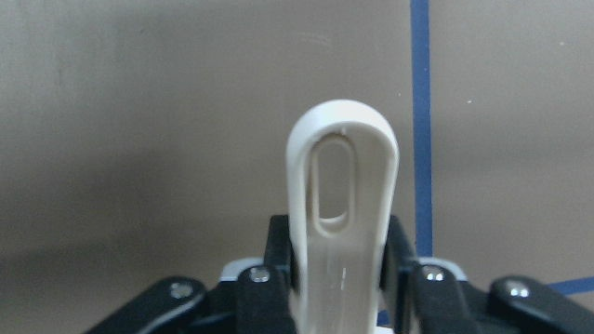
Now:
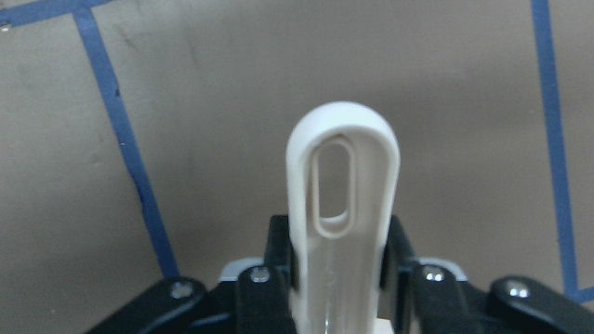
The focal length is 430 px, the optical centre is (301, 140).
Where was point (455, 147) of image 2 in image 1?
hidden
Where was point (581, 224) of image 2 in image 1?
[441, 225]
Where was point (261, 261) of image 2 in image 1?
on the gripper
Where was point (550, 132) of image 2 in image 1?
[417, 121]
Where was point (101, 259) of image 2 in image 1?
out of view
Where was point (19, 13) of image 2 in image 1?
out of view
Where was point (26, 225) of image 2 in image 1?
out of view
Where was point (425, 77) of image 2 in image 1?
[291, 39]
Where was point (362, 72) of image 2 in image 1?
[221, 21]
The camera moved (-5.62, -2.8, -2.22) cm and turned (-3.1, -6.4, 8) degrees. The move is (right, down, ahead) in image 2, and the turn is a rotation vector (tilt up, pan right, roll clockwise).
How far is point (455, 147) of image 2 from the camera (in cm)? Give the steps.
Same point in image 1: hidden, so can't triangulate
Depth ≈ 23.9 cm
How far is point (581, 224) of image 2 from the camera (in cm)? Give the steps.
Same point in image 1: (441, 225)
Lens distortion: small
Corrected for the turn = (441, 225) rotated by (3.1, 6.4, -8) degrees = (504, 180)
Shift in x = 504 - 581 = -77 px
Pixels from centre = 504 - 301 = 203 px
Depth = (focal length * move right - pixels from centre * move ahead) / shift = (430 * (-5.62) - 203 * (-2.22)) / (-77) = (-2416.6 - (-450.66)) / (-77) = -1965.94 / (-77) = 25.5 cm
